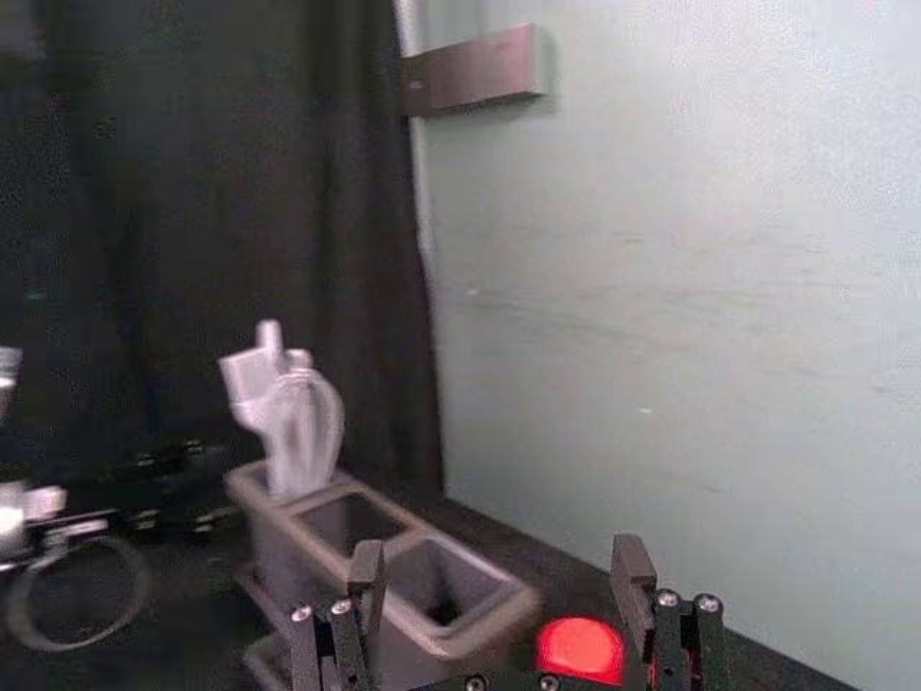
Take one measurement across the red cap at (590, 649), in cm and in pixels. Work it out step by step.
Real size ≈ 3.4 cm
Edges: (539, 639), (623, 656)
Apparent size = √((623 - 539)² + (656 - 639)²) = 86 px
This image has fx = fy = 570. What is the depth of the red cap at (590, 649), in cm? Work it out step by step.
Depth = focal length × real size / apparent size = 570 × 3.4 / 86 = 22.5 cm
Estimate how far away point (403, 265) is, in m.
0.980
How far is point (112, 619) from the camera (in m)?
0.481
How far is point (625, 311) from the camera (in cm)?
77.7
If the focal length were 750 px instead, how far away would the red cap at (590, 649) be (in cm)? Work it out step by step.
Depth = focal length × real size / apparent size = 750 × 3.4 / 86 = 29.7 cm
